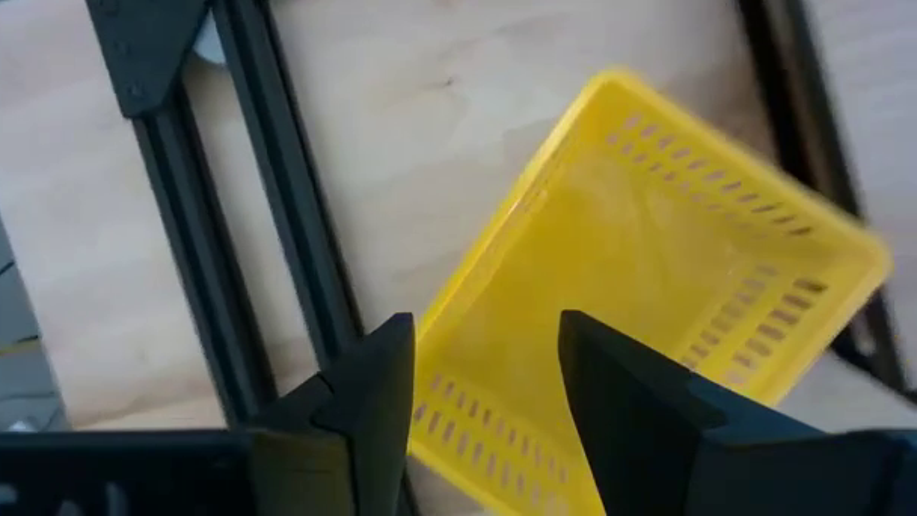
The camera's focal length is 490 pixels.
Can you tell me the distance from the gripper's fingers to the black frame rail at pixel column 202, row 276? Measure in cm. Tell me briefly.
Close to 17.5 cm.
